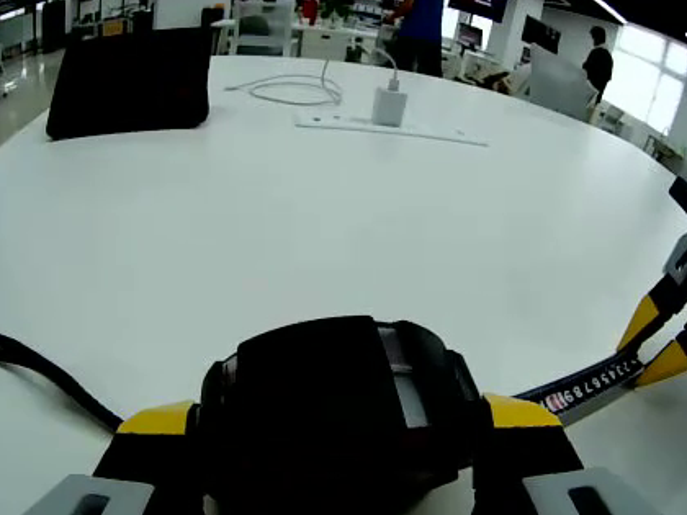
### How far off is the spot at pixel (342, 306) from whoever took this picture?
approx. 19.9 cm

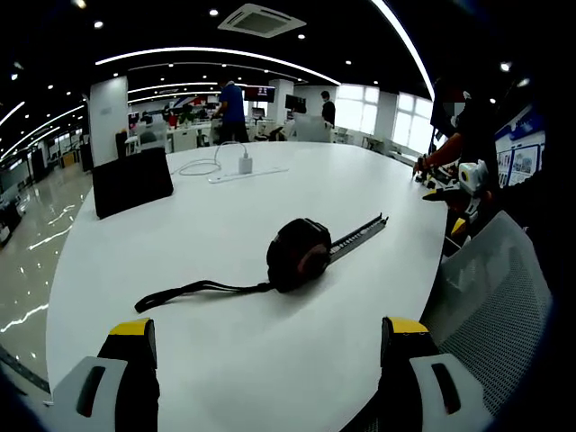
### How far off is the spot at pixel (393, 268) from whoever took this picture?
approx. 29.0 cm

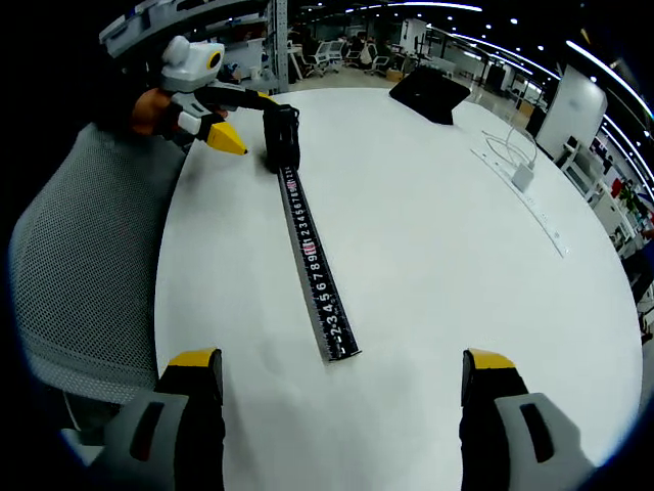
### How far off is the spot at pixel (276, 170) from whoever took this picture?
approx. 27.7 cm

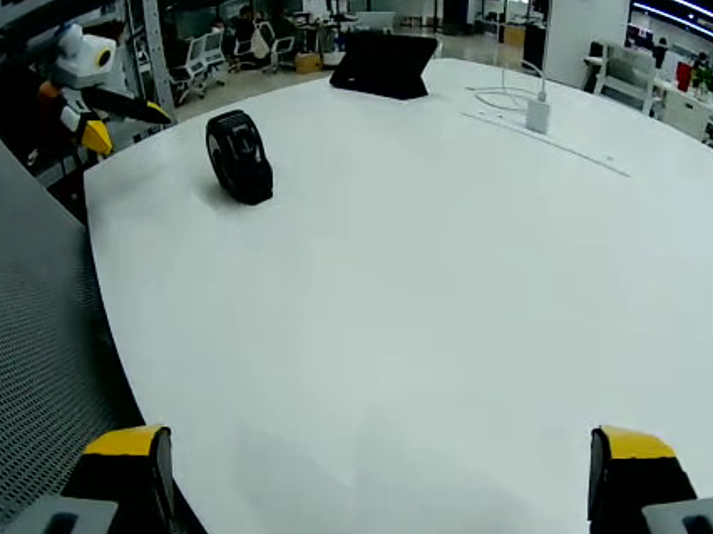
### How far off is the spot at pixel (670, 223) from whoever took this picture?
approx. 30.9 cm

